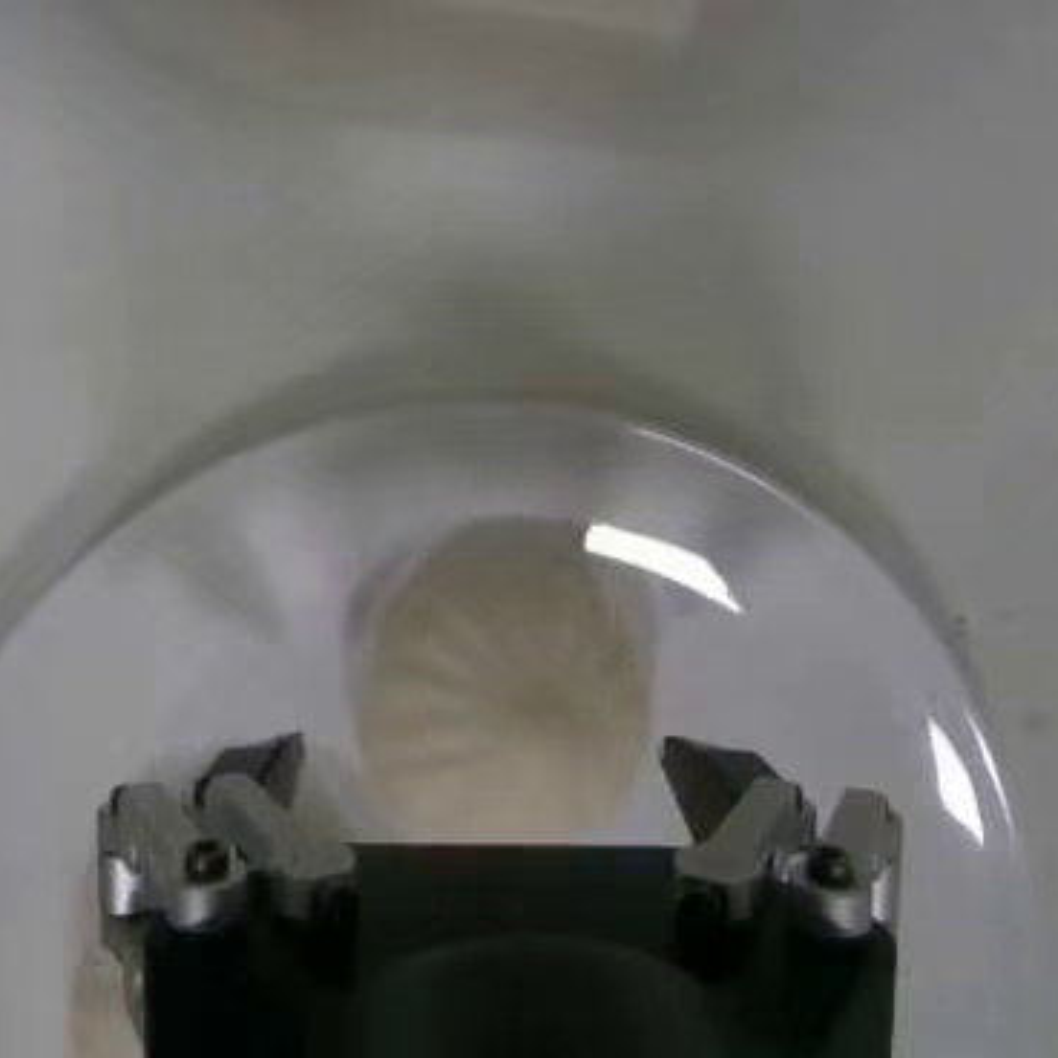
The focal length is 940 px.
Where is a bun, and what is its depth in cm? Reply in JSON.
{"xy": [504, 688], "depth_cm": 26.3}
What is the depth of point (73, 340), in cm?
25.7
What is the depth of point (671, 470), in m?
0.258
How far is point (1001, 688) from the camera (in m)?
0.292
